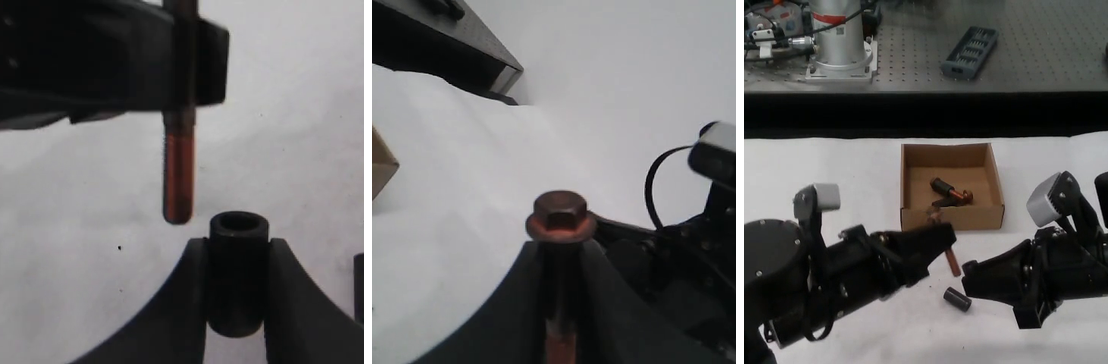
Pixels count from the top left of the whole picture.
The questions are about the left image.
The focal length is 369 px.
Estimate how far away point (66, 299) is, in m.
0.275
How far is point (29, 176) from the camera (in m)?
0.383
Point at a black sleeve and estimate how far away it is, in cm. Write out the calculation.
Position in the image: (238, 277)
Endpoints: (235, 337), (239, 212)
Apparent size = √((239 - 235)² + (337 - 212)²) = 125 px
Actual size ≈ 3.6 cm
Depth = focal length × actual size / apparent size = 369 × 3.6 / 125 = 10.6 cm
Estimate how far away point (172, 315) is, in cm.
7.4
